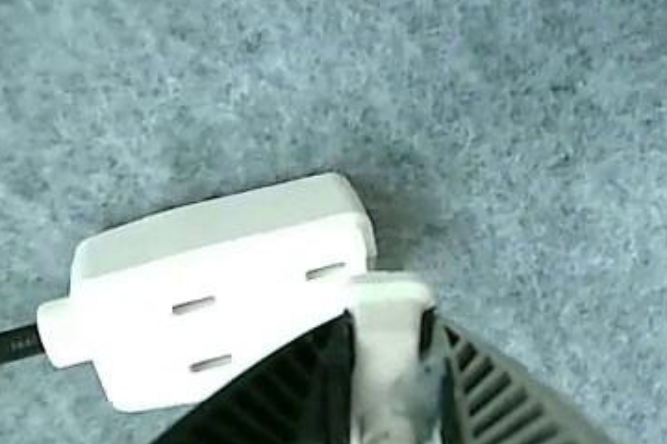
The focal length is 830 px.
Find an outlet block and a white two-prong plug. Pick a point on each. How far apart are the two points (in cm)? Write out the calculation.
Outlet block: pixel (215, 289), depth ≈ 13.2 cm
White two-prong plug: pixel (391, 419), depth ≈ 12.0 cm
Offset in the image plane ≈ 3.3 cm
Depth offset = 13.2 - 12.0 = 1.2 cm
Total distance = sqrt(offset in the image plane^2 + depth offset^2) = sqrt(3.3^2 + 1.2^2) = 3.5 cm
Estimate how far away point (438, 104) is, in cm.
14.9
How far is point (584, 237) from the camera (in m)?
0.170
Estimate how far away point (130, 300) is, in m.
0.130
